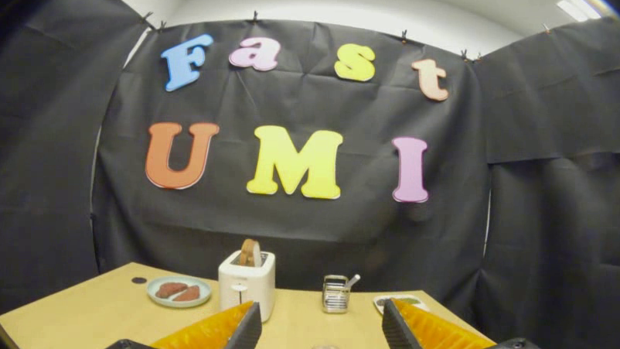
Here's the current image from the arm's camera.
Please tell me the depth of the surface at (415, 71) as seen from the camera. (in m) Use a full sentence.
From the viewpoint of this photo, the surface at (415, 71) is 1.095 m away.
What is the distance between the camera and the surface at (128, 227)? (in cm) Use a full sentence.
Seen from the camera, the surface at (128, 227) lies at a depth of 86.7 cm.
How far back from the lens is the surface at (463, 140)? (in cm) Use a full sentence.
In camera coordinates, the surface at (463, 140) has a depth of 102.2 cm.
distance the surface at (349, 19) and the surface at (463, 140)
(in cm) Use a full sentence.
The distance from the surface at (349, 19) to the surface at (463, 140) is 100.6 cm.
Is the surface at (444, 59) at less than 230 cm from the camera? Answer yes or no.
yes
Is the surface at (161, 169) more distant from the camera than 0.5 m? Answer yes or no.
yes
